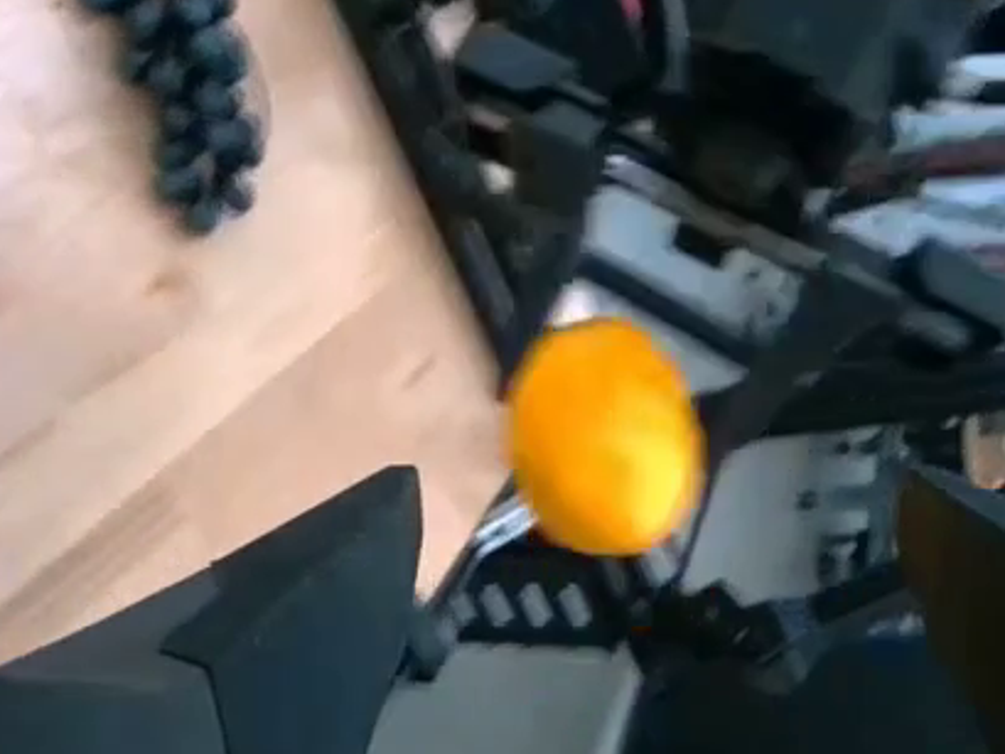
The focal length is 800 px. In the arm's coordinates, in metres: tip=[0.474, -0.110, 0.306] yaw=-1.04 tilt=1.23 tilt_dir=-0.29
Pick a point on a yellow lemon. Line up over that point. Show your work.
Yellow lemon: at (603, 421)
Spot straight below the gripper: left of the image
Error right in the image: about 0.081 m
Error up in the image: about 0.039 m
Image right, in the arm's axes = (cos(yaw), sin(yaw)) = (cos(-1.04), sin(-1.04)) = (0.506, -0.862)
Image up, in the arm's axes = (-sin(yaw), cos(yaw)) = (0.862, 0.506)
Move = error right * image right + error up * image up = 0.081 * (0.506, -0.862) + 0.039 * (0.862, 0.506) = (0.075, -0.050) m
Goal = tip + move = (0.474, -0.110) + (0.075, -0.050) = (0.549, -0.160) m
Length of the move = sqrt(0.075^2 + (-0.050)^2) = 0.090 m
Lined up already (within 0.02 m)? 0.090 >= 0.02, so no
